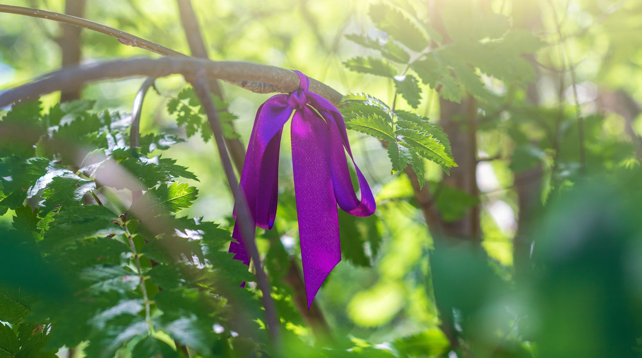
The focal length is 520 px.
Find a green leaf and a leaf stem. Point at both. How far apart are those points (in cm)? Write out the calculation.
Green leaf: at (81, 226), depth: about 36.9 cm
Leaf stem: at (139, 276), depth: about 35.0 cm
Offset in the image plane: about 5.8 cm
Depth offset = 36.9 - 35.0 = 1.9 cm
Straight-line distance = sqrt(offset in the image plane^2 + depth offset^2) = sqrt(5.8^2 + 1.9^2) = 6.1 cm
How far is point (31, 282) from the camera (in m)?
0.316
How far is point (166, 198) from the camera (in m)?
0.413
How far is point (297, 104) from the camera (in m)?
0.430
